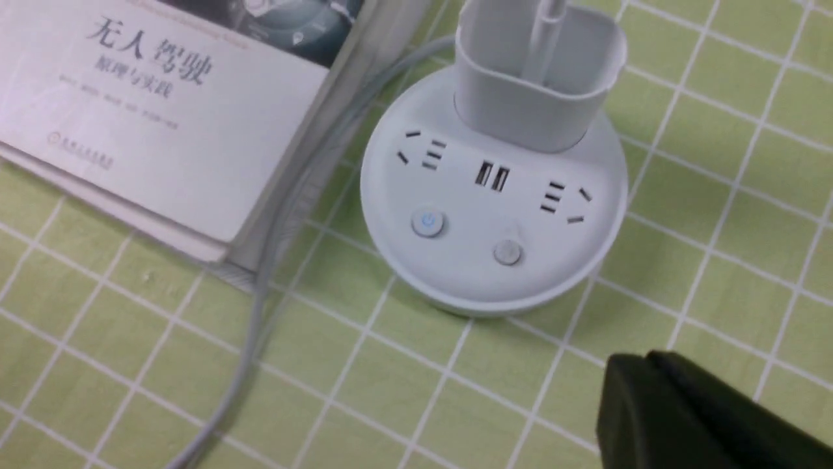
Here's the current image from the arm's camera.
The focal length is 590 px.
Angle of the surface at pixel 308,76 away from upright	89°
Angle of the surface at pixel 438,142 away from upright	90°
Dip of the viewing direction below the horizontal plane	76°
